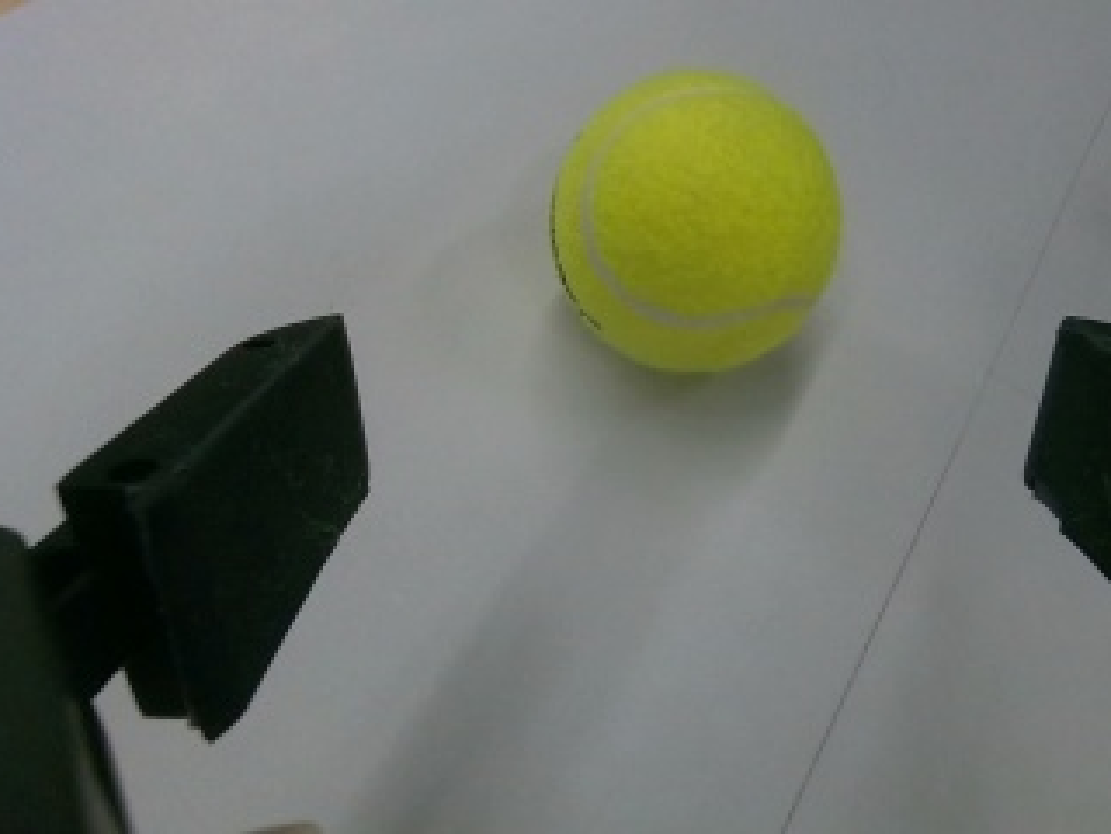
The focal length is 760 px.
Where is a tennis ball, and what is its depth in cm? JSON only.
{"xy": [696, 182], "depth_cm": 14.4}
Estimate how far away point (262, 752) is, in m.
0.139
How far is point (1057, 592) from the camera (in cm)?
18.0
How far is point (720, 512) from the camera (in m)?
0.177
